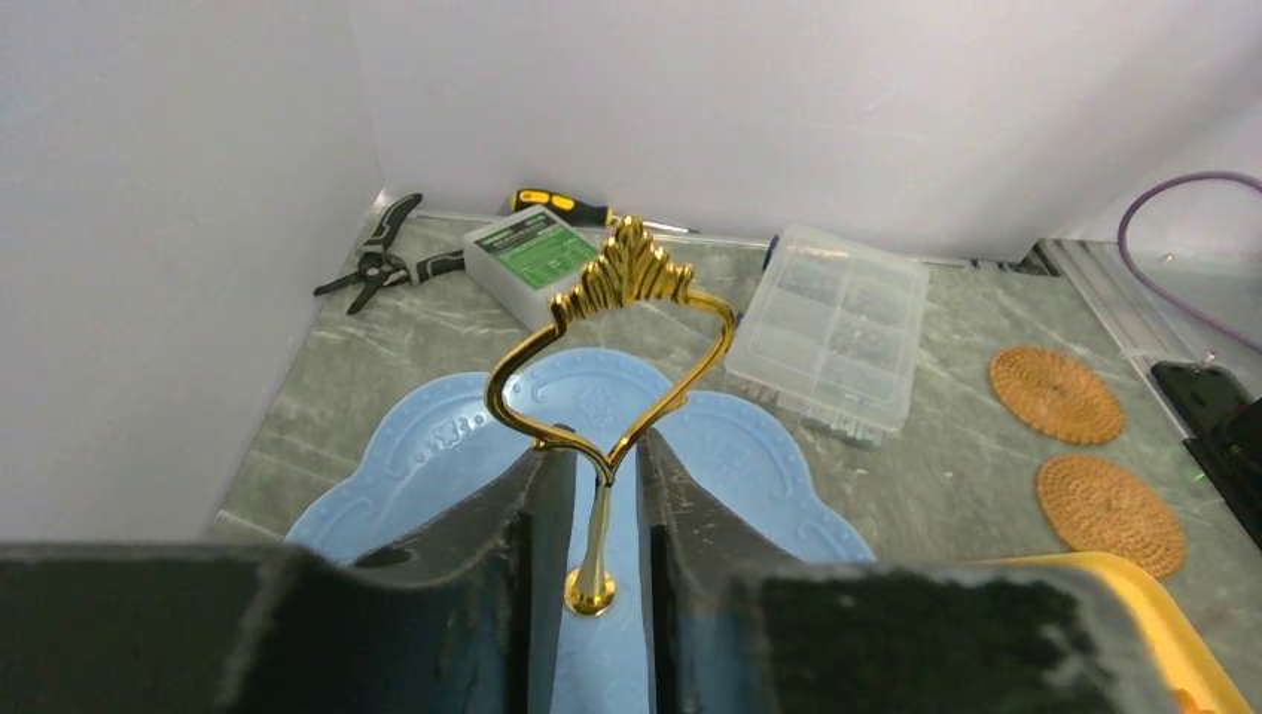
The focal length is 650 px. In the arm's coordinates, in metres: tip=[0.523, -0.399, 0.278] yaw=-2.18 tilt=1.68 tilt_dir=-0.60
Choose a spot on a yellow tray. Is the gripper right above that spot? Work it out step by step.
Yellow tray: pixel (1194, 673)
Spot straight below the gripper: (597, 539)
Error right in the picture ≈ 0.360 m
Error up in the picture ≈ 0.051 m (measured parallel to the ground, though from here the point appears below the landing spot)
Picture right, in the arm's axes = (cos(yaw), sin(yaw)) = (cos(-2.18), sin(-2.18)) = (-0.572, -0.820)
Picture up, in the arm's axes = (-sin(yaw), cos(yaw)) = (0.820, -0.572)
Move = error right · picture right + error up · picture up = 0.360 · (-0.572, -0.820) + 0.051 · (0.820, -0.572) = (-0.164, -0.324) m
New position = tip + move = (0.523, -0.399) + (-0.164, -0.324) = (0.359, -0.723) m
Length of the move = √((-0.164)² + (-0.324)²) = 0.363 m
Lined up (within 0.02 m)? 0.363 ≥ 0.02, so no
